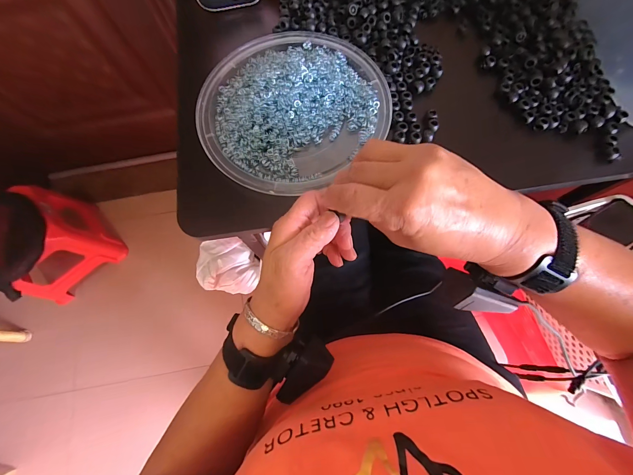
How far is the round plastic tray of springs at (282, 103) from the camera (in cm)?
35.4
